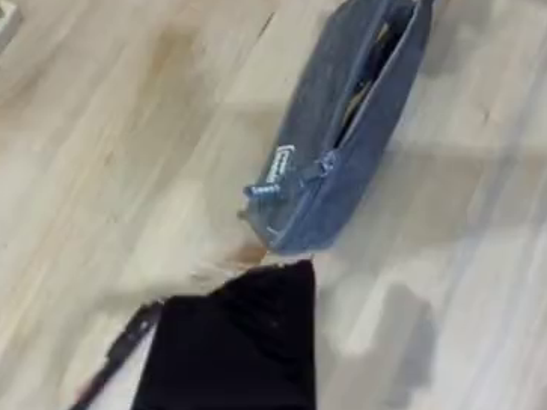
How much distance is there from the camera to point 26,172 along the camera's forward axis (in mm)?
445

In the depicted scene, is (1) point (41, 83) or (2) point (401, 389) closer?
(2) point (401, 389)

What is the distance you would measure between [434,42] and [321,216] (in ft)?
0.713

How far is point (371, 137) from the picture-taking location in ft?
1.305

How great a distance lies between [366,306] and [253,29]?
0.837 ft

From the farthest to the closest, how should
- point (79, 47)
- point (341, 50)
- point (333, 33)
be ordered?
point (79, 47) > point (333, 33) > point (341, 50)

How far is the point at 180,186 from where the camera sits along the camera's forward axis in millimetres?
450

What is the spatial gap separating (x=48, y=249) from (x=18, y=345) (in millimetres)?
74

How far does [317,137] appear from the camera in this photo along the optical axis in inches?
14.77

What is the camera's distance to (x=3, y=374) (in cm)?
41.0

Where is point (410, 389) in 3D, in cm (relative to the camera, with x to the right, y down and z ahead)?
(11.0, 14.8, 42.6)

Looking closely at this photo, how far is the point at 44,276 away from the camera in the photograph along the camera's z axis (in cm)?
42.8

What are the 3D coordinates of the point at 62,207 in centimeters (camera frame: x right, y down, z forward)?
(-16.2, 0.2, 44.0)

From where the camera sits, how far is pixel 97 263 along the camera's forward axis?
0.432 m

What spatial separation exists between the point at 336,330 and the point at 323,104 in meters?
0.177

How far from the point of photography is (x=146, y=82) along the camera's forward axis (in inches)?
18.42

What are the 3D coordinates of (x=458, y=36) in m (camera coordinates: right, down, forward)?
(0.169, -0.153, 0.497)

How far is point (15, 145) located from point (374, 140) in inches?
10.97

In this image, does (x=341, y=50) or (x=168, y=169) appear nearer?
(x=341, y=50)

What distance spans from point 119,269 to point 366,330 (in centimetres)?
20.0

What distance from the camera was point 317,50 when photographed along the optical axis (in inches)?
17.87

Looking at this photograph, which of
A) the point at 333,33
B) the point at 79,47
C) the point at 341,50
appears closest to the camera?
the point at 341,50
